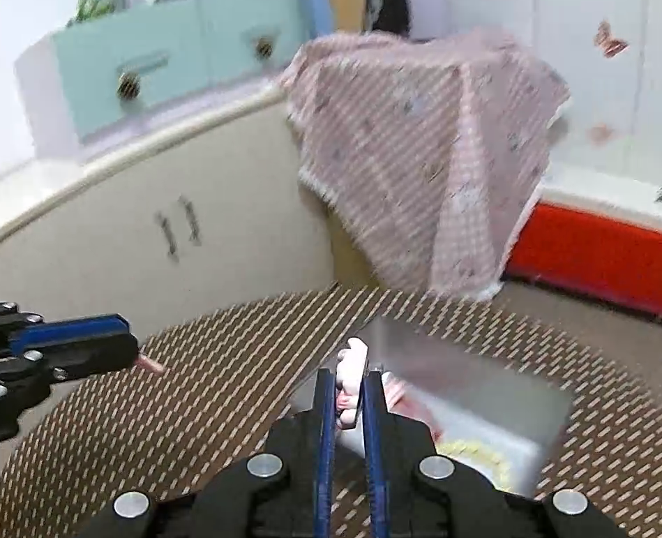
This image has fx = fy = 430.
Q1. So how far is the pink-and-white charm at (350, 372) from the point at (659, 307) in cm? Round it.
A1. 146

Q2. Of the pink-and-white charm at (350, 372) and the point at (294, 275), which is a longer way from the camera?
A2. point at (294, 275)

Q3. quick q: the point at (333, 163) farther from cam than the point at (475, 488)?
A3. yes

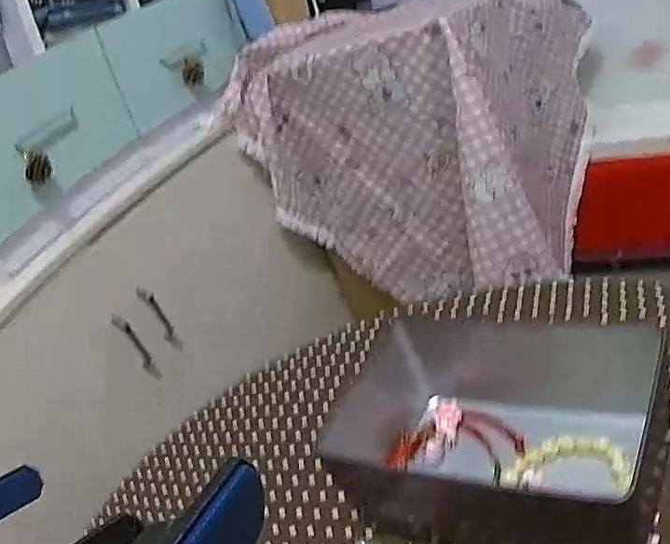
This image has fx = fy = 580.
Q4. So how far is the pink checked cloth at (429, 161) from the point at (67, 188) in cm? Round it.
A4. 65

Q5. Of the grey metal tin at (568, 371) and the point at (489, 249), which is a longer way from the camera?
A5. point at (489, 249)

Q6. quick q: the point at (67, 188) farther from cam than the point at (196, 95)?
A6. no

